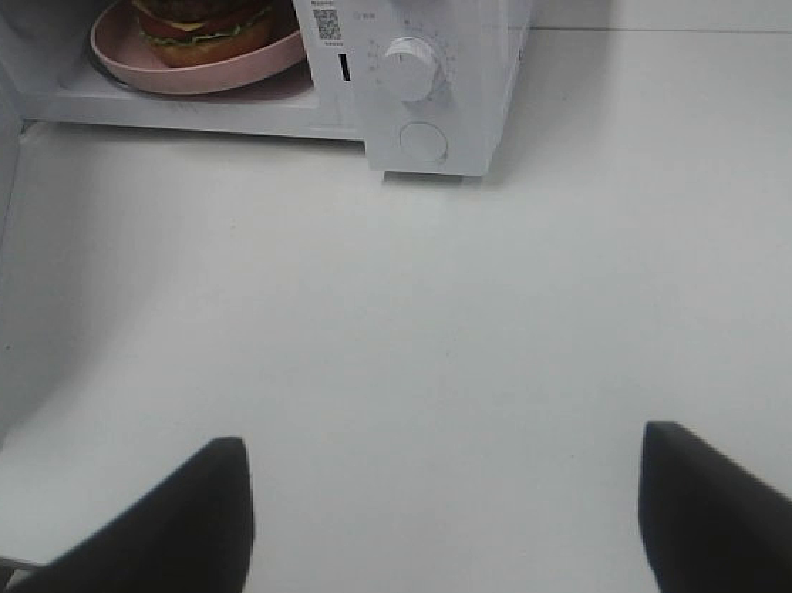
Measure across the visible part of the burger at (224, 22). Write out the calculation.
Real span ≈ 9.6 cm
Endpoints: (140, 22), (272, 22)
Span in the image = 272 − 140 = 132 px
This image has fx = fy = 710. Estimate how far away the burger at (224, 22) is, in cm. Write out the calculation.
Depth = focal length × real span / span in the image = 710 × 9.6 / 132 = 51.6 cm
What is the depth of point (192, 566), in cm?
9.3
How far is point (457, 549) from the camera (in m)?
0.360
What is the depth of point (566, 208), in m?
0.510
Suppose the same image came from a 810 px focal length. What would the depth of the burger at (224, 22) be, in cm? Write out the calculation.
Depth = focal length × real span / span in the image = 810 × 9.6 / 132 = 58.9 cm
